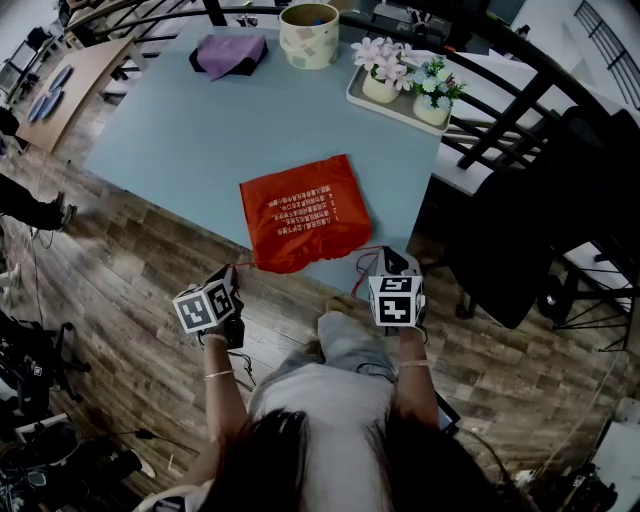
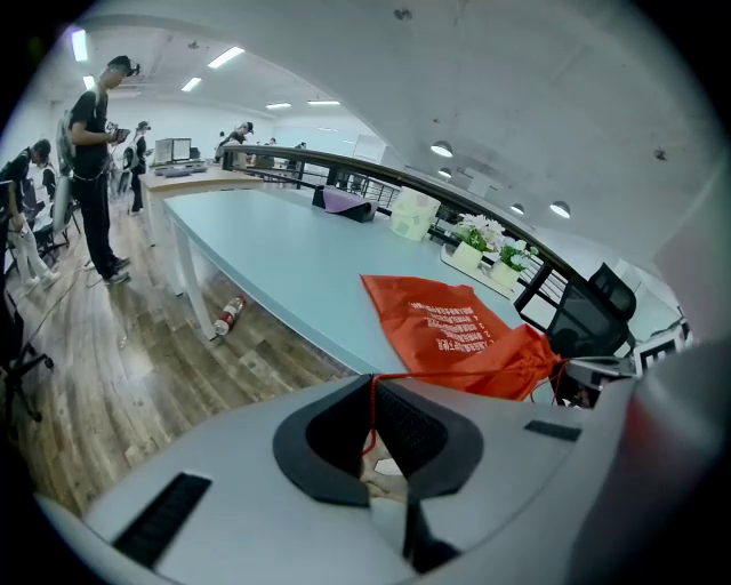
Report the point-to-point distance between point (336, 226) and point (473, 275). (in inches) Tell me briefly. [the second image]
roughly 19.3 inches
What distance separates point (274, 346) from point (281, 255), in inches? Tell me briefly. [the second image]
Around 31.6 inches.
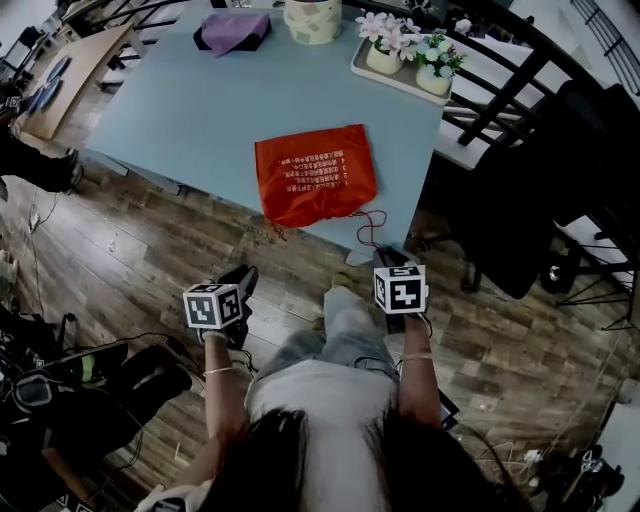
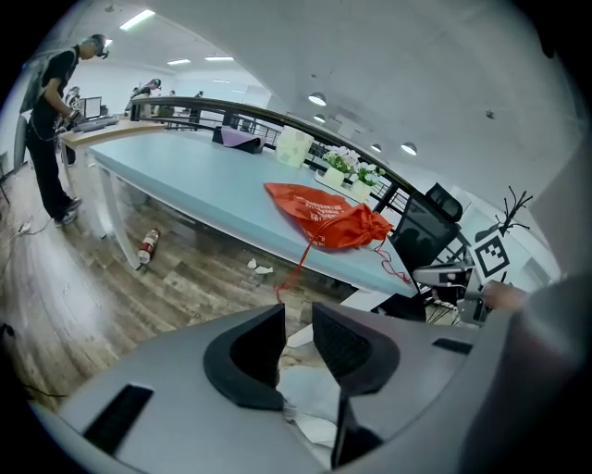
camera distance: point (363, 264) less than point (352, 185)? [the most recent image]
yep
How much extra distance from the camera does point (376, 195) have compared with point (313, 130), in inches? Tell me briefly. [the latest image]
8.2 inches, approximately.
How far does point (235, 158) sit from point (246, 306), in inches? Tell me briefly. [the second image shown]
Just about 66.1 inches.
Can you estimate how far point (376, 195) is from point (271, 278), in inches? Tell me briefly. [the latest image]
41.3 inches
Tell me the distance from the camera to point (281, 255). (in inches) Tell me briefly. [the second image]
Roughly 11.3 inches.
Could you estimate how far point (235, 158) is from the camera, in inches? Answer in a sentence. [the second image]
It's about 51.3 inches away.
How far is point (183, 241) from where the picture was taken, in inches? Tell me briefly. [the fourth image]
Estimated at 35.4 inches.
